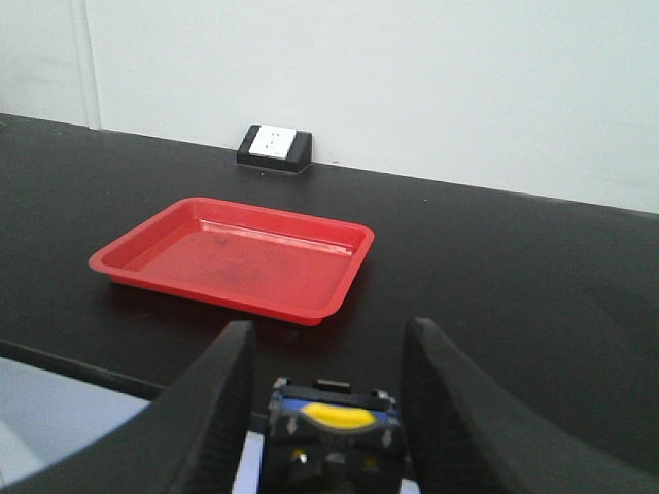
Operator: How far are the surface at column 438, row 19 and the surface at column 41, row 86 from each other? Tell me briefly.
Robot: roughly 39.6 inches
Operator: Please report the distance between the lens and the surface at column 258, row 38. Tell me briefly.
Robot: Somewhere near 43.2 inches.
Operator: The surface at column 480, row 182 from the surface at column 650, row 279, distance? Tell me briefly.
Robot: Close to 15.7 inches.
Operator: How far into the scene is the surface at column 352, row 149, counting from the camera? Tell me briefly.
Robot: 44.8 inches.
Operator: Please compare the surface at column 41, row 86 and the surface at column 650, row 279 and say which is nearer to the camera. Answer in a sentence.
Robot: Pretty sure it's the surface at column 650, row 279.
